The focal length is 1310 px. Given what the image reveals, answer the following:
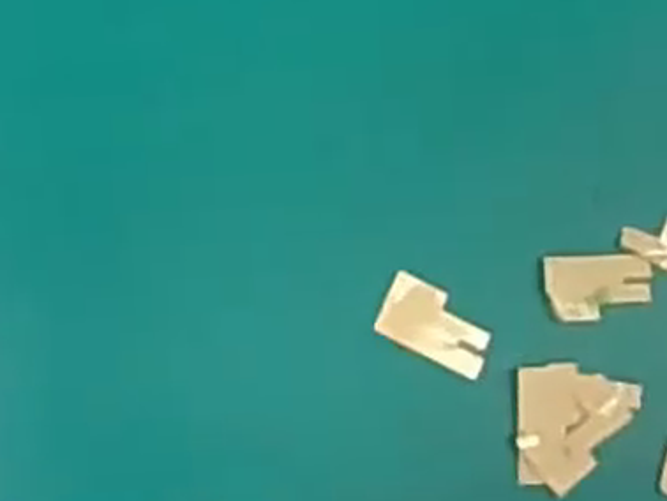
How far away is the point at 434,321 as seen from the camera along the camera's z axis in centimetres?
31.8

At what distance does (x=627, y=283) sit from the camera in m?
0.326

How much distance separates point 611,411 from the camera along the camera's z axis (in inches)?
12.72

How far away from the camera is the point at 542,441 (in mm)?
320

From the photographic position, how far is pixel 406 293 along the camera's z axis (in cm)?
31.2

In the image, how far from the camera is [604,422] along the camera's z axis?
0.323 metres

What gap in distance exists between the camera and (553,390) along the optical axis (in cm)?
32.0

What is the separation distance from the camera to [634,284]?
1.073 feet
